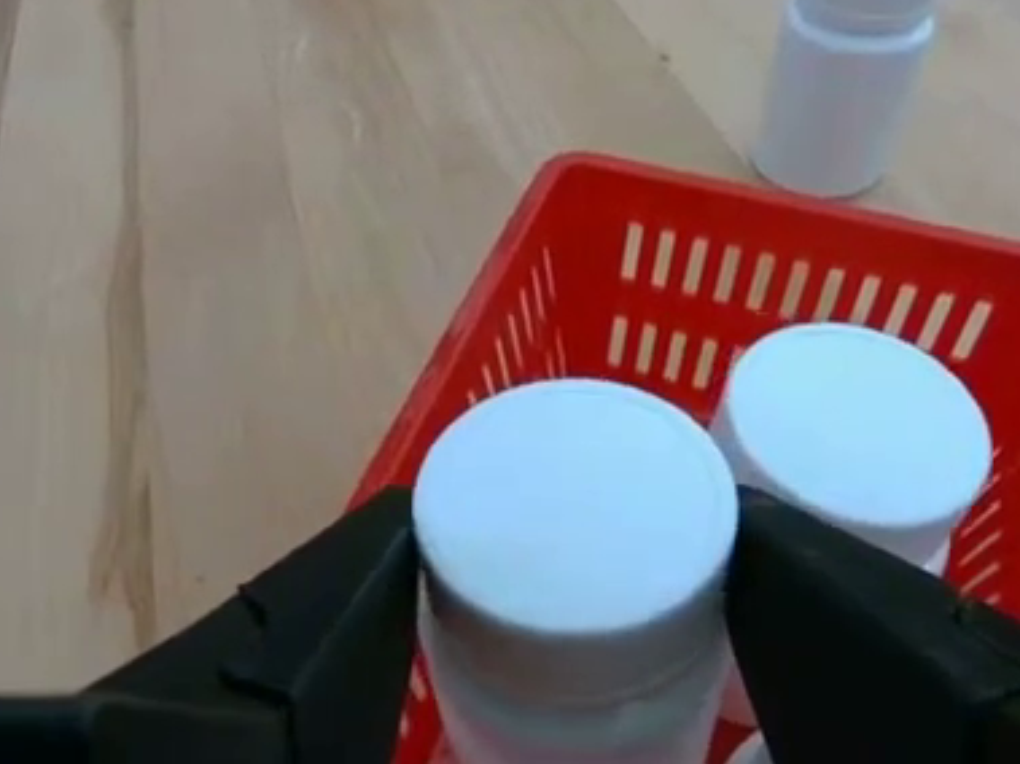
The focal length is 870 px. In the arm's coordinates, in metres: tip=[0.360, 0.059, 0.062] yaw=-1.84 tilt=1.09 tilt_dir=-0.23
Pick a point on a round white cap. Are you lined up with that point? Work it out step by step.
Round white cap: pixel (574, 512)
Spot straight below the gripper: (564, 520)
Error right in the image ≈ 0.000 m
Error up in the image ≈ -0.008 m
Image right, in the arm's axes = (cos(yaw), sin(yaw)) = (cos(-1.84), sin(-1.84)) = (-0.266, -0.964)
Image up, in the arm's axes = (-sin(yaw), cos(yaw)) = (0.964, -0.266)
Move = error right × image right + error up × image up = 0.000 × (-0.266, -0.964) + (-0.008) × (0.964, -0.266) = (-0.008, 0.002) m
Target = tip + move = (0.360, 0.059) + (-0.008, 0.002) = (0.352, 0.061) m
Distance to move = √((-0.008)² + 0.002²) = 0.008 m
Lined up (within 0.02 m)? 0.008 < 0.02, so yes
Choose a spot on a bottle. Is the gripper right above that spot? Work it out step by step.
Bottle: pixel (857, 20)
Spot straight below the gripper: (564, 520)
Error right in the image ≈ 0.085 m
Error up in the image ≈ 0.158 m
Image right, in the arm's axes = (cos(yaw), sin(yaw)) = (cos(-1.84), sin(-1.84)) = (-0.266, -0.964)
Image up, in the arm's axes = (-sin(yaw), cos(yaw)) = (0.964, -0.266)
Move = error right × image right + error up × image up = 0.085 × (-0.266, -0.964) + 0.158 × (0.964, -0.266) = (0.130, -0.124) m
Target = tip + move = (0.360, 0.059) + (0.130, -0.124) = (0.490, -0.065) m
Distance to move = √(0.130² + (-0.124)²) = 0.180 m
Lined up (within 0.02 m)? 0.180 ≥ 0.02, so no
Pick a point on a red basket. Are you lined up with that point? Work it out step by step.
Red basket: pixel (623, 289)
Spot straight below the gripper: (564, 520)
Error right in the image ≈ 0.019 m
Error up in the image ≈ 0.089 m
Image right, in the arm's axes = (cos(yaw), sin(yaw)) = (cos(-1.84), sin(-1.84)) = (-0.266, -0.964)
Image up, in the arm's axes = (-sin(yaw), cos(yaw)) = (0.964, -0.266)
Move = error right × image right + error up × image up = 0.019 × (-0.266, -0.964) + 0.089 × (0.964, -0.266) = (0.081, -0.042) m
Target = tip + move = (0.360, 0.059) + (0.081, -0.042) = (0.441, 0.017) m
Distance to move = √(0.081² + (-0.042)²) = 0.091 m
Lined up (within 0.02 m)? 0.091 ≥ 0.02, so no
